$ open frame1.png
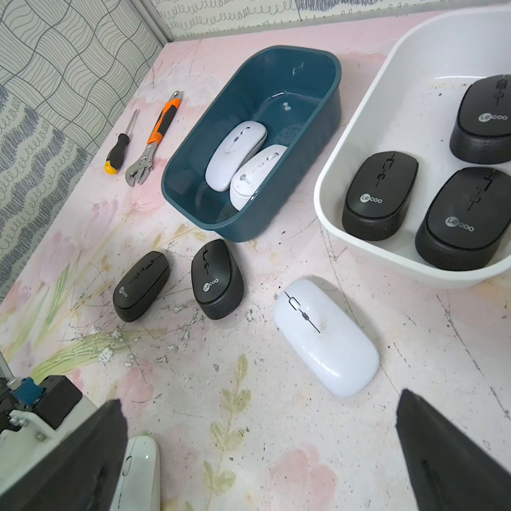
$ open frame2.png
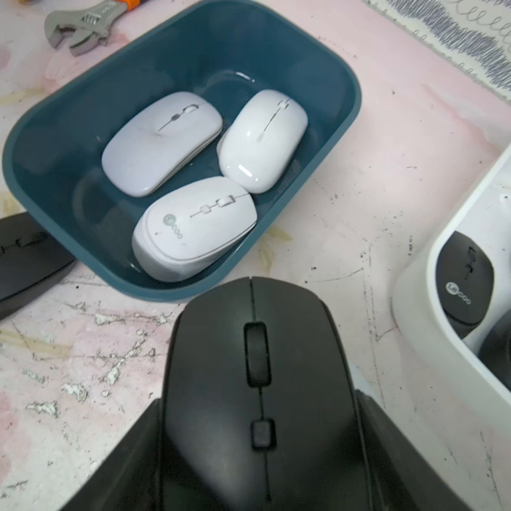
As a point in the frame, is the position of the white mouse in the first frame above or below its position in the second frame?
below
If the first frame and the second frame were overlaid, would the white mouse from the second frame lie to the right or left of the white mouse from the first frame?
left
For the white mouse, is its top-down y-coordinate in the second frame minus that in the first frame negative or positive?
negative
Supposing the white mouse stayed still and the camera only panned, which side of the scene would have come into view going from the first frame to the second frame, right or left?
right
